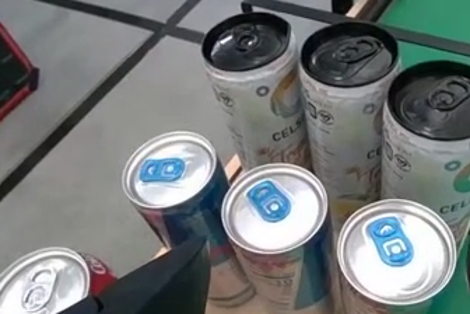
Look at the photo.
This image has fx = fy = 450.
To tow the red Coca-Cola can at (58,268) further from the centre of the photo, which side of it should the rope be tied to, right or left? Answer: left
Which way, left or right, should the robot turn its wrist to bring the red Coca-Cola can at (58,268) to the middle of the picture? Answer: left
